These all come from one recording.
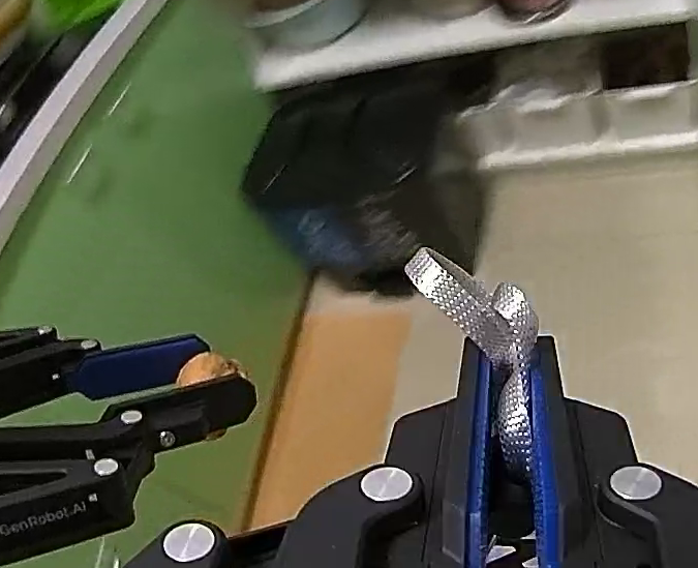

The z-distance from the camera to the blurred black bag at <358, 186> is 114 centimeters.
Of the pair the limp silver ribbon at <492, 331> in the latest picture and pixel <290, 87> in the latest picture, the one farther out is pixel <290, 87> in the latest picture.
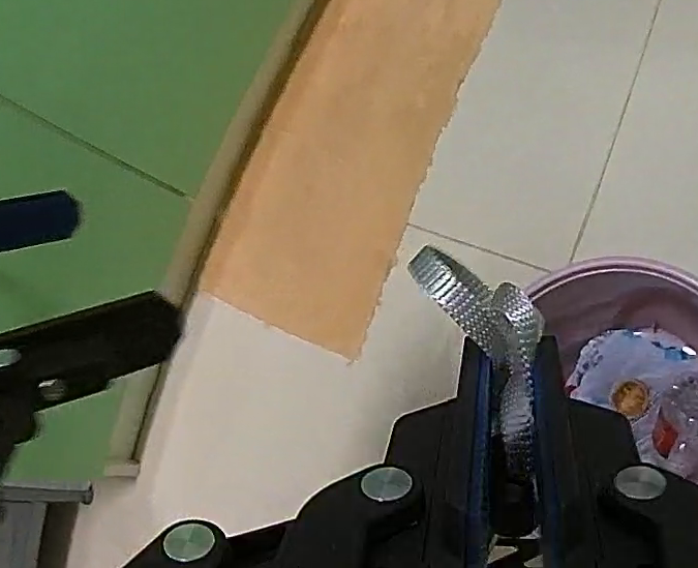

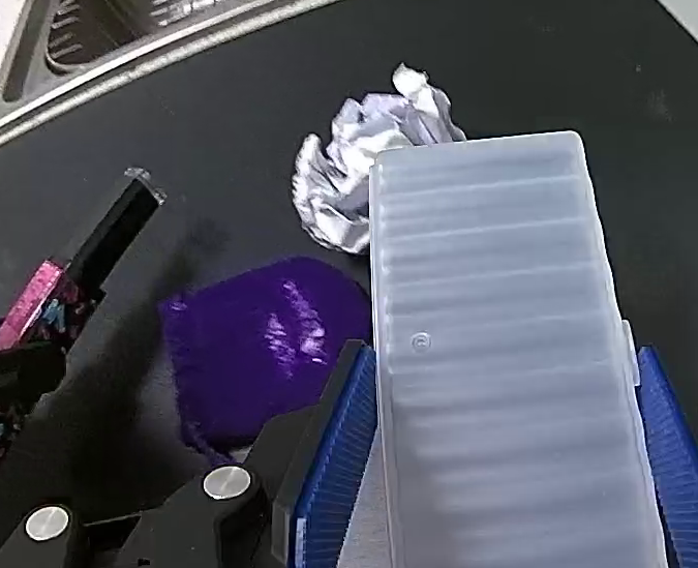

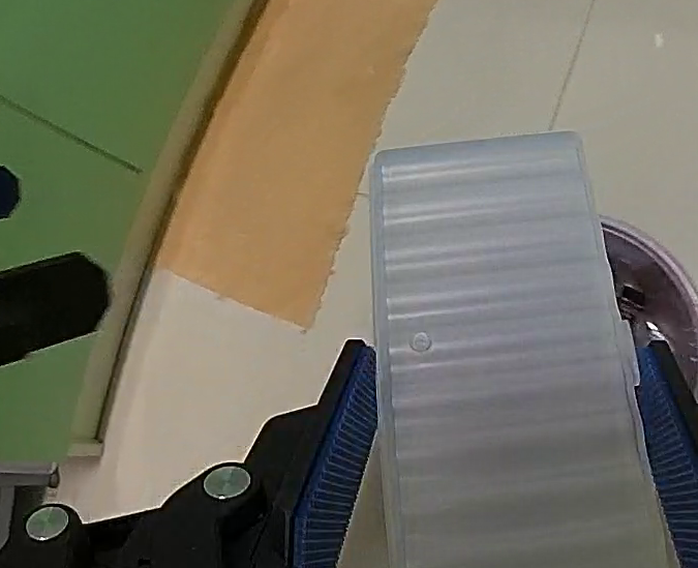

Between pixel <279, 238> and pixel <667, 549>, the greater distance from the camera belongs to pixel <279, 238>.
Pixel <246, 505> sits 8 centimeters from the camera.
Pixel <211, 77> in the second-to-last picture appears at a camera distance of 32 centimeters.
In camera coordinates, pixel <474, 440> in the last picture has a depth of 12 centimeters.
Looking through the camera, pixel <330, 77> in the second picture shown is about 83 centimeters away.
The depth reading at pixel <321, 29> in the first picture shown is 129 centimeters.
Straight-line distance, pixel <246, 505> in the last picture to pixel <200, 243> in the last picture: 78 centimeters.
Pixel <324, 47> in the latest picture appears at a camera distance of 80 centimeters.
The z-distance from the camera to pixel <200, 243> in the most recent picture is 84 centimeters.
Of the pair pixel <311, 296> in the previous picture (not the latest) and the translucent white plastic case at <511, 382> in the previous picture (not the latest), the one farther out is pixel <311, 296> in the previous picture (not the latest).
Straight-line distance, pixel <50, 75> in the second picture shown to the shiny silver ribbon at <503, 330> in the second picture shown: 62 centimeters.
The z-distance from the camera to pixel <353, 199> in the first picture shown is 116 centimeters.
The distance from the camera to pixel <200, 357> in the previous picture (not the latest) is 22 centimeters.
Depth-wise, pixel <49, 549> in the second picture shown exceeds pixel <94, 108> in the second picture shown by 33 centimeters.
